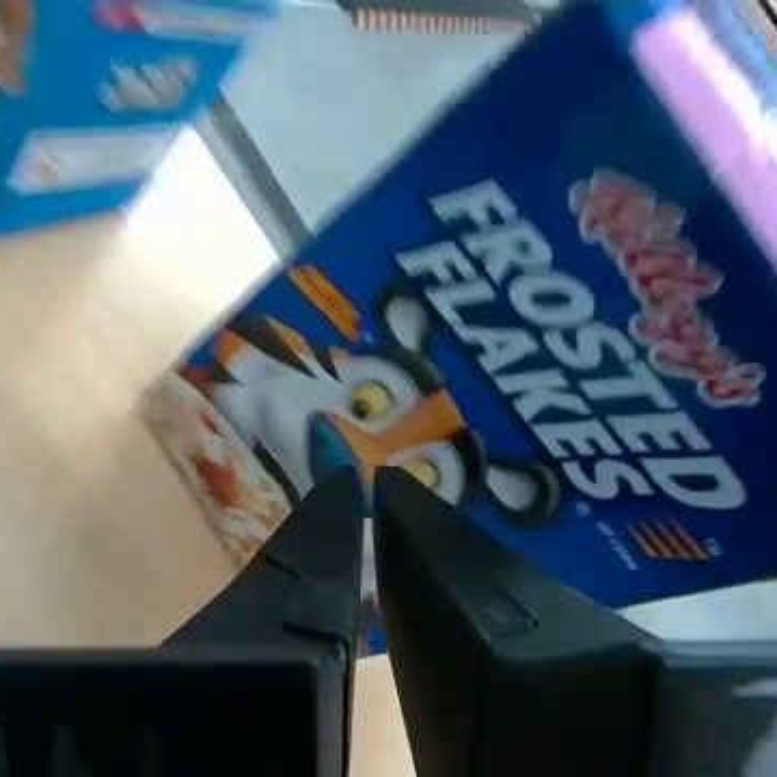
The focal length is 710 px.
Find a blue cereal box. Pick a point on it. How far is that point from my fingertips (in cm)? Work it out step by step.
Where the fingertips would meet: pixel (380, 506), depth ≈ 10.9 cm
Blue cereal box: pixel (616, 322), depth ≈ 8.7 cm
Forward = object depth − fingertip depth = 8.7 − 10.9 = -2.2 cm
Right of the fingertips ≈ 2.7 cm
Down from the fingertips ≈ -2.6 cm
Distance = √(forward² + right² + down²) = √((-2.2)² + 2.7² + (-2.6)²) = 4.3 cm
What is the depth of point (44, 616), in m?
0.131
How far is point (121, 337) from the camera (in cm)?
16.6
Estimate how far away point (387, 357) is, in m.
0.111
